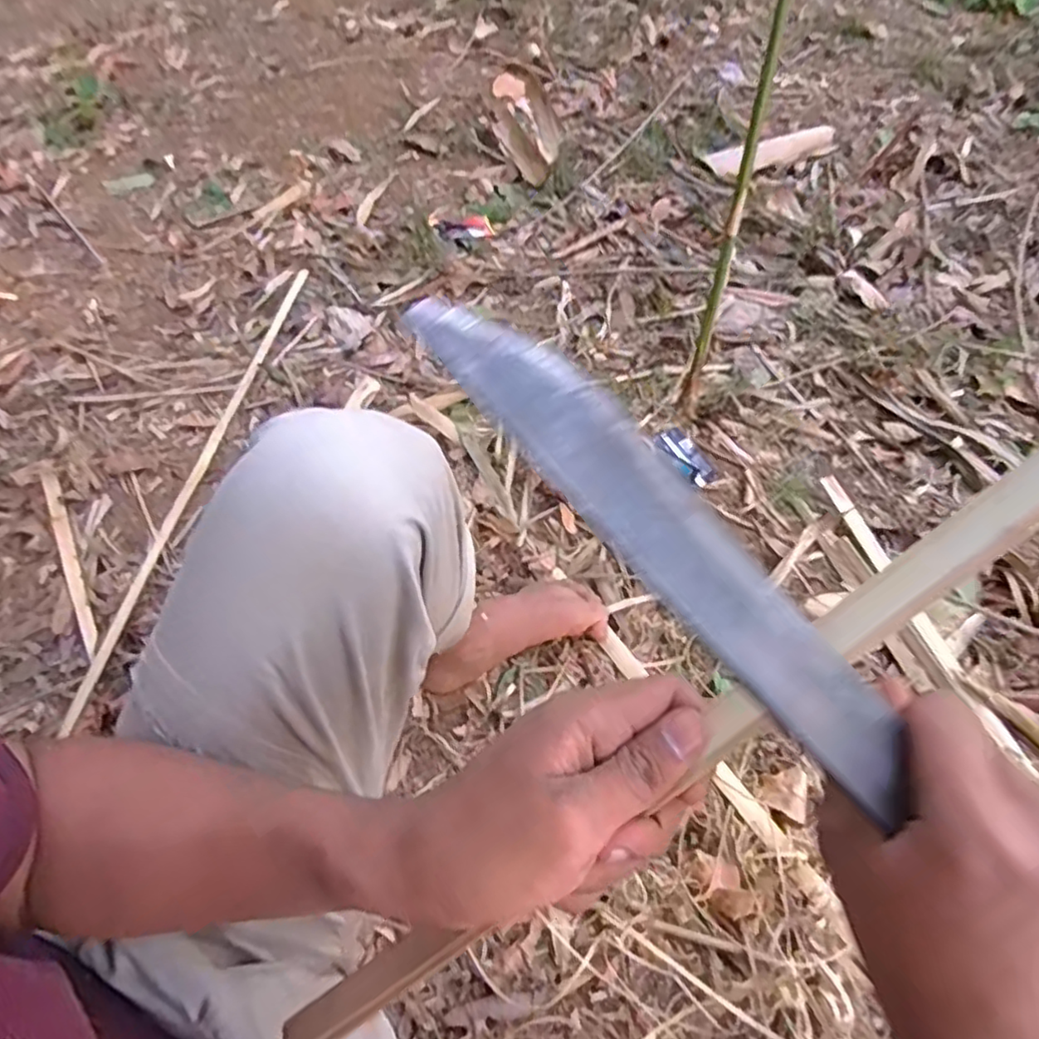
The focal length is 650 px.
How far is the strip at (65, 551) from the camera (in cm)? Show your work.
Edge pixels: (47, 468), (92, 654)
Real size: about 22.5 cm
Size in the image = sqrt((92 - 47)^2 + (654 - 468)^2) = 191 px
Depth = focal length * real size / size in the image = 650 * 22.5 / 191 = 76.6 cm
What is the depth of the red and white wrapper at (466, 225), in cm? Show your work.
Edge pixels: (430, 225), (492, 224)
Real size: about 12.3 cm
Size in the image = sqrt((492 - 430)^2 + (225 - 224)^2) = 62 px
Depth = focal length * real size / size in the image = 650 * 12.3 / 62 = 129.0 cm
